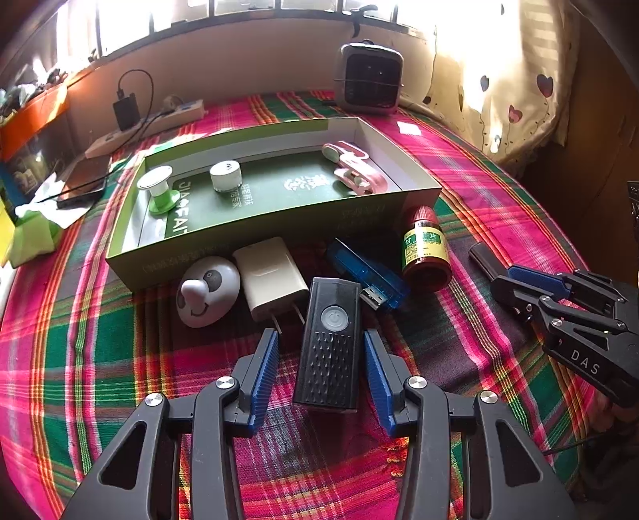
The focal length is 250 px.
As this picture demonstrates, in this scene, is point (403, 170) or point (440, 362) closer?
point (440, 362)

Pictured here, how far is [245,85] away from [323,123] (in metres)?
0.349

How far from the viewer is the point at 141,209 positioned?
17.4cm

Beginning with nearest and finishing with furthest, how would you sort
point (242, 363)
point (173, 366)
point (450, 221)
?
point (242, 363) → point (173, 366) → point (450, 221)

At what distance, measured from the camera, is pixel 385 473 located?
8.7cm

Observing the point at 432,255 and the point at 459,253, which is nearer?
the point at 432,255

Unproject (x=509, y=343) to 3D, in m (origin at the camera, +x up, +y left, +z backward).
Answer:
(-0.050, -0.133, -0.129)

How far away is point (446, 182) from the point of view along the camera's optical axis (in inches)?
9.43

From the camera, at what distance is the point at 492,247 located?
183 millimetres

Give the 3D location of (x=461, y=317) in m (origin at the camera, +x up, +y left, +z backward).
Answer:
(-0.030, -0.094, -0.141)

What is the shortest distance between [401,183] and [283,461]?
0.762ft

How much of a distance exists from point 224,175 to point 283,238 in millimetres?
90

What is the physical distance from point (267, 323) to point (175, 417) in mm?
78

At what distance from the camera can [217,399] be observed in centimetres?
6.9

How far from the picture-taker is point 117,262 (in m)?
0.112

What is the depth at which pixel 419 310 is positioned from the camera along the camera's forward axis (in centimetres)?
14.3

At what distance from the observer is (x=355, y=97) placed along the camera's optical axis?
340 mm

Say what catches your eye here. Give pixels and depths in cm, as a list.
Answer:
- black remote (330, 343): 10.6 cm
